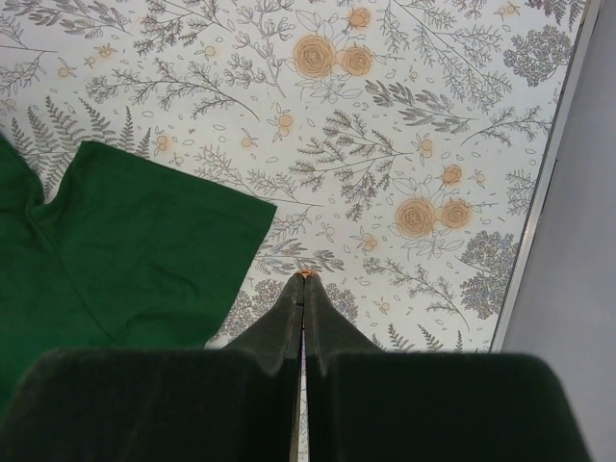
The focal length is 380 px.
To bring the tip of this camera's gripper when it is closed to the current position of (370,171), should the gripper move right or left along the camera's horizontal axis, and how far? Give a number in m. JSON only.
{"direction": "right", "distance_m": 0.061}

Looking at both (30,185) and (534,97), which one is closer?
(30,185)

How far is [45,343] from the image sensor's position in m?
0.309

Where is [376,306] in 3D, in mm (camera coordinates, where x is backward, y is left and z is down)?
(-379, -69, 71)

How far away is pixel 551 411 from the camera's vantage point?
1.21 inches

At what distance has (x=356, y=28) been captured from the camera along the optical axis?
0.353 metres

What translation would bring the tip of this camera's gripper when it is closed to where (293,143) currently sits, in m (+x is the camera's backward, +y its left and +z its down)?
(-0.211, 0.013, -0.106)

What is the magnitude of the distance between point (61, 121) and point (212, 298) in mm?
216

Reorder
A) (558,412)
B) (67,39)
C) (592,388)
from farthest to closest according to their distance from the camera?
(67,39)
(592,388)
(558,412)

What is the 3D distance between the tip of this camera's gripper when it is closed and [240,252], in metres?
0.224

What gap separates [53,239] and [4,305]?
0.066 m

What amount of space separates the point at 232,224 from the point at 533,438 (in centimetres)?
34.4

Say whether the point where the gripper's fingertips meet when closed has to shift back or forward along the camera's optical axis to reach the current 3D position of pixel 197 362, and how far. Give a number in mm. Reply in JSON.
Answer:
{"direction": "back", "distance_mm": 116}

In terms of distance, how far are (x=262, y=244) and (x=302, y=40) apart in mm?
196

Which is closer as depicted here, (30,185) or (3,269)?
(3,269)

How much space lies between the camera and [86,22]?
13.39 inches

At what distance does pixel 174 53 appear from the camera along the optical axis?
0.347m

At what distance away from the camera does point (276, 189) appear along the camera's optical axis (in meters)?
0.363

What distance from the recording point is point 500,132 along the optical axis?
1.214ft

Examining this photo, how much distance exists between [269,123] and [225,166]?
2.28 inches

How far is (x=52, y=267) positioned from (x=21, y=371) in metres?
0.088

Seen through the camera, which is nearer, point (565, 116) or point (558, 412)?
point (558, 412)

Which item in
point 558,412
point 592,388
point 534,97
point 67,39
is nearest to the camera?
point 558,412

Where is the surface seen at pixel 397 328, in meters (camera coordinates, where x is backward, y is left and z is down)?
(-0.383, -0.091, 0.095)

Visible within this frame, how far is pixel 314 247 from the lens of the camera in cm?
37.0

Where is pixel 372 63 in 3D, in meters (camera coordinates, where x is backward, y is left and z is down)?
(-0.357, -0.060, -0.164)

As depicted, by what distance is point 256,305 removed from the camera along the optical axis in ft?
1.222
